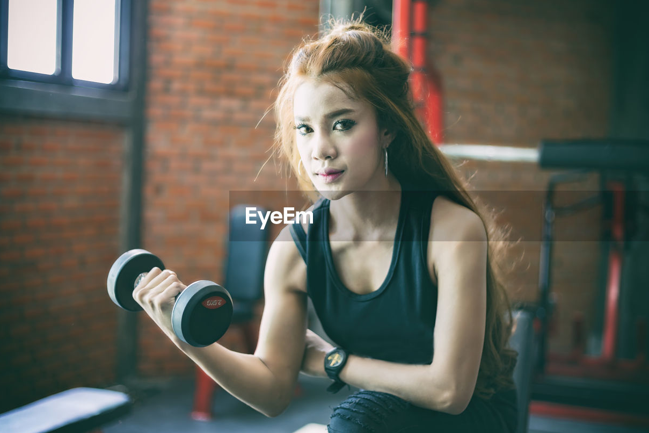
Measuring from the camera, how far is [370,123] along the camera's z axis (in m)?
1.23

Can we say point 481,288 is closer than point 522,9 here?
Yes

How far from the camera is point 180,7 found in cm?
338

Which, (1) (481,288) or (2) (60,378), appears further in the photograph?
(2) (60,378)

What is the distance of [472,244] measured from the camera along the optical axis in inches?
47.2

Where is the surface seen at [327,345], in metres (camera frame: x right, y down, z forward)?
(0.01, 0.31, 1.40)

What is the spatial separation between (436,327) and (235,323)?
1.95 metres

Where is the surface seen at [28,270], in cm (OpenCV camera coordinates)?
(-142, 26, 281)

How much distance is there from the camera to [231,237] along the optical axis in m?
3.32

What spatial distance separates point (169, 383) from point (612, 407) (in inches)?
92.8

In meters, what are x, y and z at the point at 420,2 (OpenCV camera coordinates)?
(0.42, -0.92, 2.50)

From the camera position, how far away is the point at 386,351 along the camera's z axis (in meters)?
1.32

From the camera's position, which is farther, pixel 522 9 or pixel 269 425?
pixel 522 9

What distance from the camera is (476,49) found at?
392 centimetres

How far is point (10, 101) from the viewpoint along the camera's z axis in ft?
8.58

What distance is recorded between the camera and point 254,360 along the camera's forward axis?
4.18 feet

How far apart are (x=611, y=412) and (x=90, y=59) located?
3220 millimetres

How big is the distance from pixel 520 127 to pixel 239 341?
238cm

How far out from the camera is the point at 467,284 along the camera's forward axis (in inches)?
46.6

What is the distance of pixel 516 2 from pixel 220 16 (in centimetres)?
201

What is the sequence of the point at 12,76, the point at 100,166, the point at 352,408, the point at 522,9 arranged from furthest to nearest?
the point at 522,9, the point at 100,166, the point at 12,76, the point at 352,408

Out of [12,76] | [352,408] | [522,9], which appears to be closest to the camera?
[352,408]

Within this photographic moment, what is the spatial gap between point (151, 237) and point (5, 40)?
4.29ft
